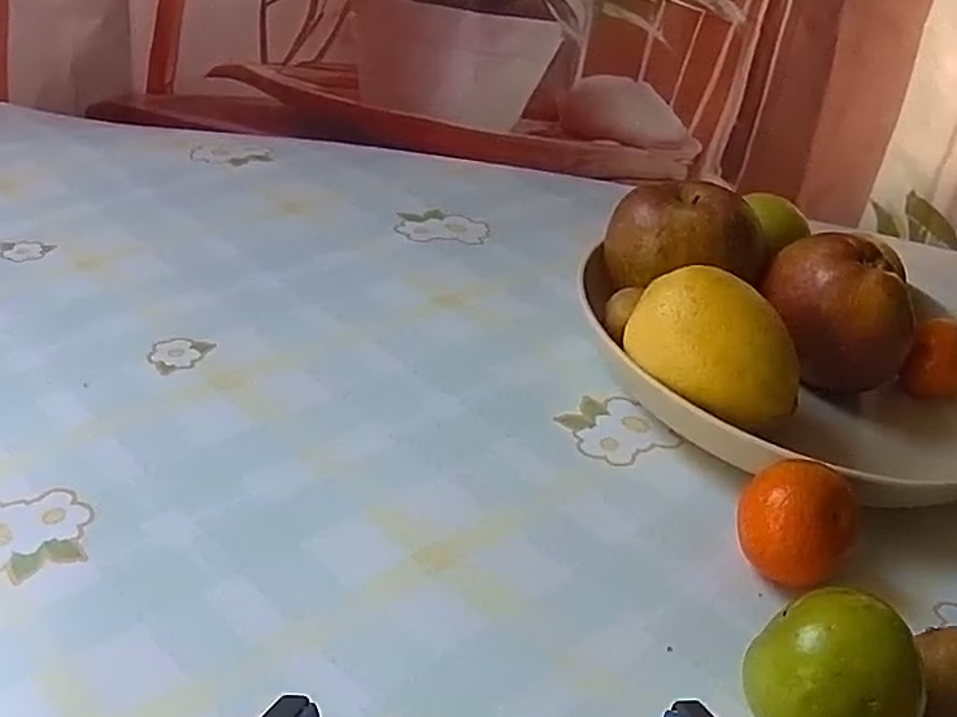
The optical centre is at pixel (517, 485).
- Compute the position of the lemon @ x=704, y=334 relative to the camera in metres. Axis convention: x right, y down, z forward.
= (0.071, -0.050, 0.309)
